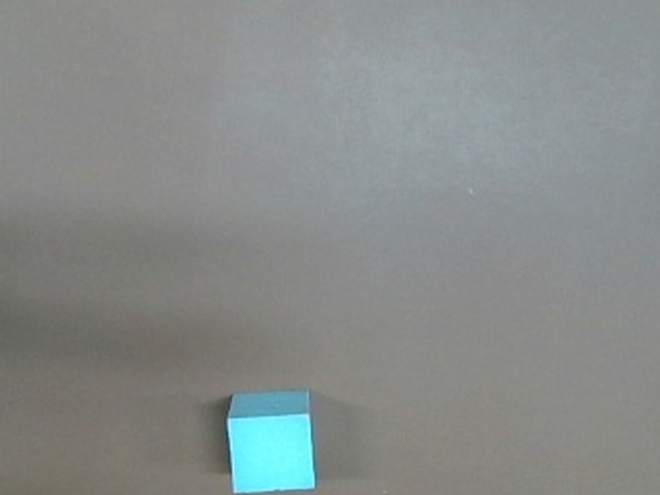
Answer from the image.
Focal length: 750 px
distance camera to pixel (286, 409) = 22.1 in
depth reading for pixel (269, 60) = 22.4 in
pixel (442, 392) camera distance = 24.0 in
